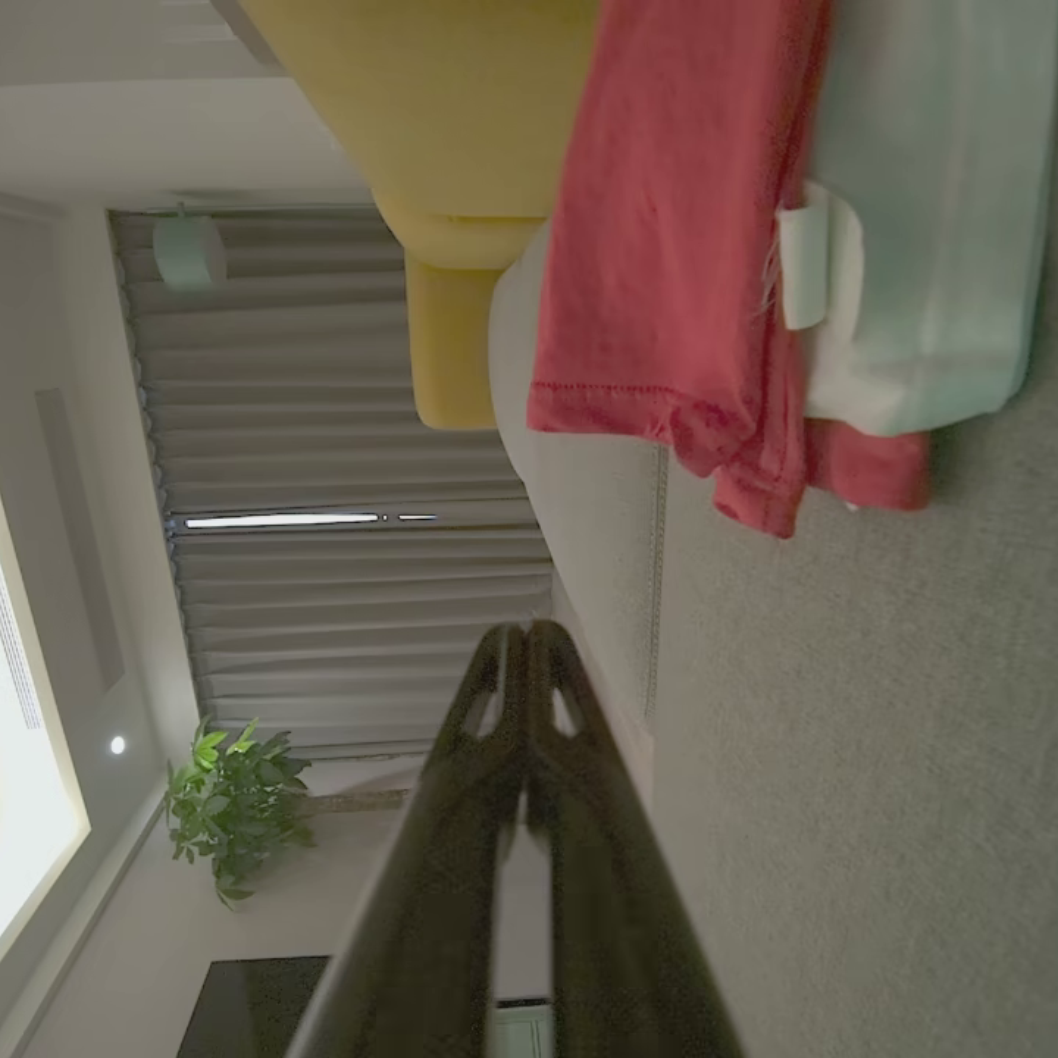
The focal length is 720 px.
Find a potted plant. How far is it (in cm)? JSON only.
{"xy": [237, 807], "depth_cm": 333.5}
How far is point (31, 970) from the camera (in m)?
2.87
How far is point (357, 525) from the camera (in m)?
3.81
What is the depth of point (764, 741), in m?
0.25
